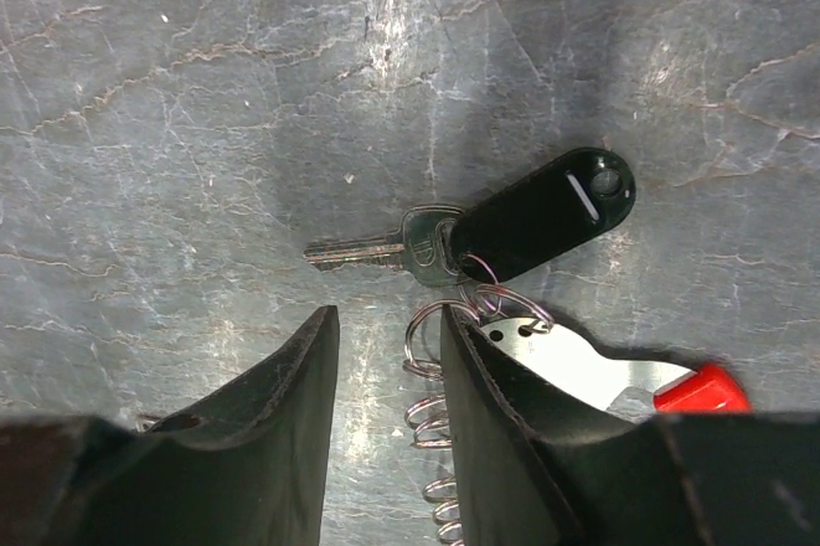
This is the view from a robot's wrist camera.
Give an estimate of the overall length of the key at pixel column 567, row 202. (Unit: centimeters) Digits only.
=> 5.0
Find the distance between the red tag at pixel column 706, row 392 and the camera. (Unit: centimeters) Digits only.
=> 14.2
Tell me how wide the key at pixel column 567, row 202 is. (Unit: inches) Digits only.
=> 0.9
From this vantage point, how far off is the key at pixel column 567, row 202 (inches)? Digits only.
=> 5.1
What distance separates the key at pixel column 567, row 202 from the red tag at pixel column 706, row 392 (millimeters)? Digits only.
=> 66
